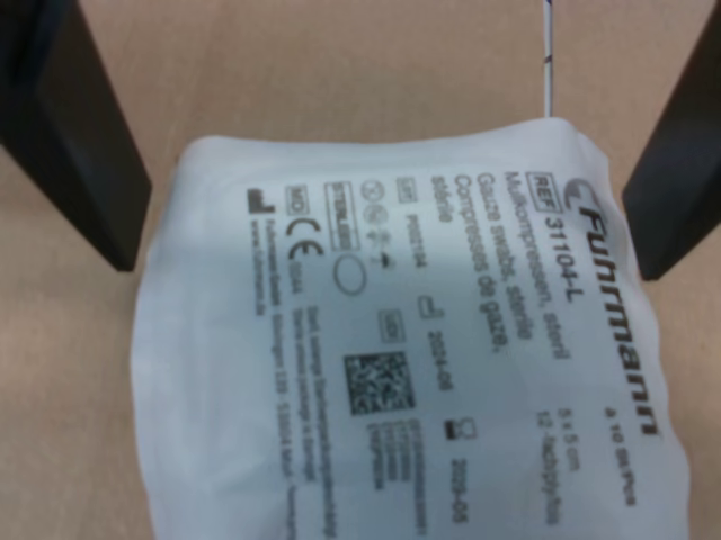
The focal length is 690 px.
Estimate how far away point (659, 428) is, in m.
0.094
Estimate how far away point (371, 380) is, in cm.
8.9
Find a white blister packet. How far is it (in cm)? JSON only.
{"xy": [397, 340], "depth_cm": 9.2}
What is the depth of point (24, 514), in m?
0.111
